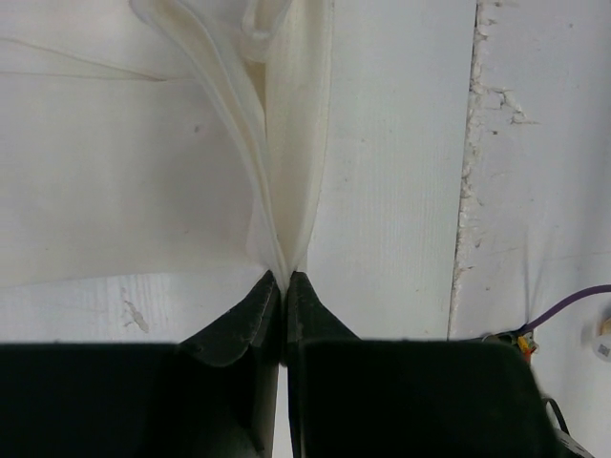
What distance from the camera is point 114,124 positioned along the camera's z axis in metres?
0.242

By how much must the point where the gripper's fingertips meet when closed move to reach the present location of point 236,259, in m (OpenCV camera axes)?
(-0.045, 0.002, 0.139)

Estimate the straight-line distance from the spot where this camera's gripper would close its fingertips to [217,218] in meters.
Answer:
0.143

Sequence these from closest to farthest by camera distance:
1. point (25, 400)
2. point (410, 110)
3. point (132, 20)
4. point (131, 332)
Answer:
point (25, 400) < point (132, 20) < point (131, 332) < point (410, 110)

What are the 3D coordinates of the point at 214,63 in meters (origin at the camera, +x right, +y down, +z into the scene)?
(-0.058, -0.114, 0.247)

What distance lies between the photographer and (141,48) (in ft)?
0.784

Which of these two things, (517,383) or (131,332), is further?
(131,332)

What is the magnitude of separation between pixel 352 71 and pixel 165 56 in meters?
0.139

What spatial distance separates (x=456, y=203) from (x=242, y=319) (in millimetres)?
310

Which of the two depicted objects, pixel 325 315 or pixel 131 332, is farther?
pixel 131 332

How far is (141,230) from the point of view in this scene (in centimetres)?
26.1

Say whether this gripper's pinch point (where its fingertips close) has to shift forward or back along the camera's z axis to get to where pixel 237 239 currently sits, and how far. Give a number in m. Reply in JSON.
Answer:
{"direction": "forward", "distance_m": 0.136}

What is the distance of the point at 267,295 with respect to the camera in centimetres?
11.2

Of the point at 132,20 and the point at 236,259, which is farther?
the point at 236,259

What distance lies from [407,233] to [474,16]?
0.645 feet

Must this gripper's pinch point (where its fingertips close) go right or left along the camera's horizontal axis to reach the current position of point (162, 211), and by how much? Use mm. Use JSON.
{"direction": "left", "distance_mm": 93}

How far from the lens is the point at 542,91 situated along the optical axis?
36.1 cm

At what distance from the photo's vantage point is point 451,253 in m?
0.362

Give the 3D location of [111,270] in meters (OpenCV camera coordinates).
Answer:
(-0.133, 0.025, 0.259)

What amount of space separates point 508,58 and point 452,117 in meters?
0.080

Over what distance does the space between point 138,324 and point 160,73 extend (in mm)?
177

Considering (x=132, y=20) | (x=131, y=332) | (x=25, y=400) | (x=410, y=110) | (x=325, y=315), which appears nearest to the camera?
(x=25, y=400)

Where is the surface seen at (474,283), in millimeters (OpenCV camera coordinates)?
(176, 50, 379)

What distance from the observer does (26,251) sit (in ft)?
0.783

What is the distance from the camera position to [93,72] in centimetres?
23.3

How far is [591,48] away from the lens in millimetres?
371

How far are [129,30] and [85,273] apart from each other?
16.2cm
